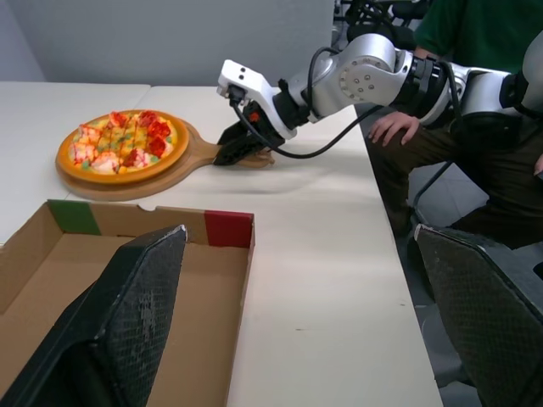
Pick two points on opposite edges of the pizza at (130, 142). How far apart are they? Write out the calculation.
Real size: about 13.2 cm
Opposite edges: (69, 145), (178, 140)
Size in the image = sqrt((178 - 69)^2 + (145 - 140)^2) = 109 px
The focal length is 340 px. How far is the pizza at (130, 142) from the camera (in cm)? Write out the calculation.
Distance from the camera = focal length * real size / size in the image = 340 * 13.2 / 109 = 41.2 cm
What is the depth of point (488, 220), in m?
0.92
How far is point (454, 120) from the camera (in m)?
0.34
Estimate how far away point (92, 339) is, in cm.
5.5
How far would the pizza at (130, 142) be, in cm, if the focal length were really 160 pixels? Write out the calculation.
Distance from the camera = focal length * real size / size in the image = 160 * 13.2 / 109 = 19.4 cm
